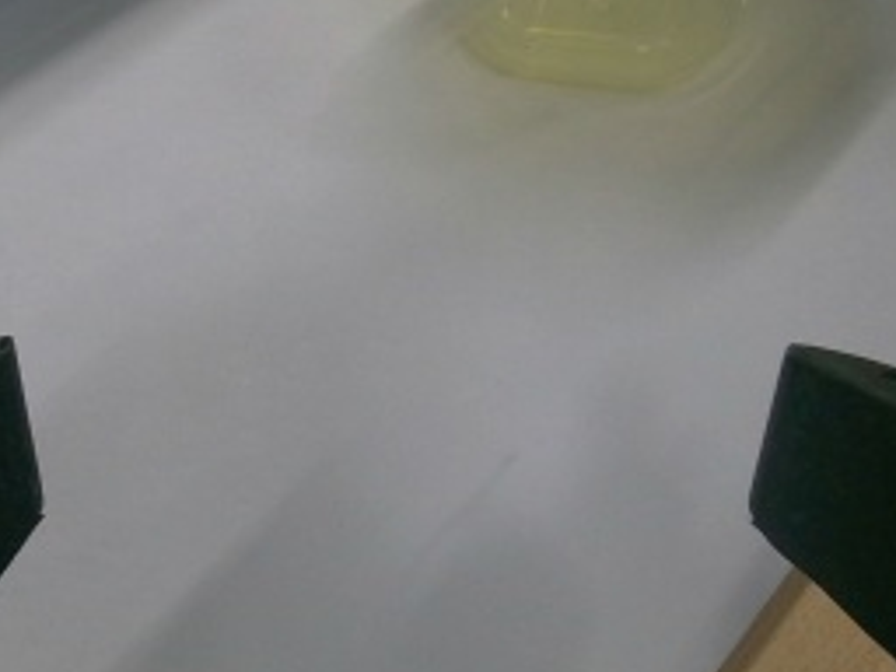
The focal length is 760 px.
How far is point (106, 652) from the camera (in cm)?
12.4
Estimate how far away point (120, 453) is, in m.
0.142
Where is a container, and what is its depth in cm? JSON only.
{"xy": [596, 29], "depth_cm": 19.1}
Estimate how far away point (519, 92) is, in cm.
18.2
